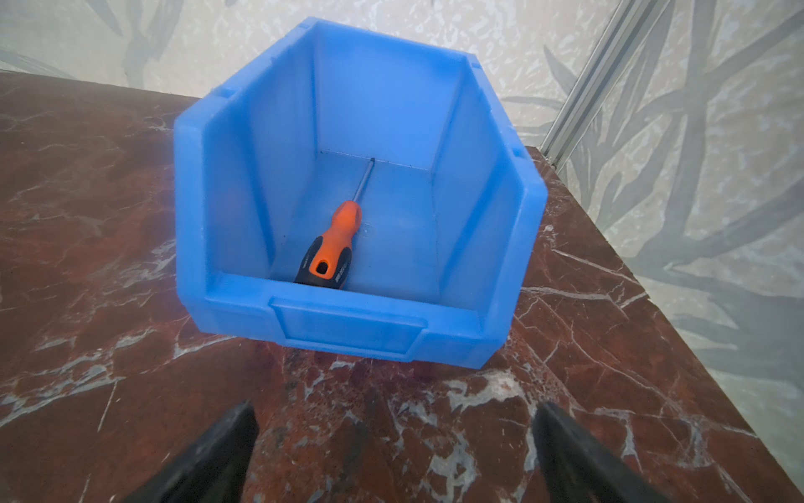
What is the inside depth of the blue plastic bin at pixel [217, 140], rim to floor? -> 0.110 m
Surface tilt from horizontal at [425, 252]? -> 0 deg
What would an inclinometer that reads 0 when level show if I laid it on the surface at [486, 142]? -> 89 deg
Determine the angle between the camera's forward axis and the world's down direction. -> 45 deg
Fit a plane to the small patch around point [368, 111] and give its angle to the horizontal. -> 89 deg
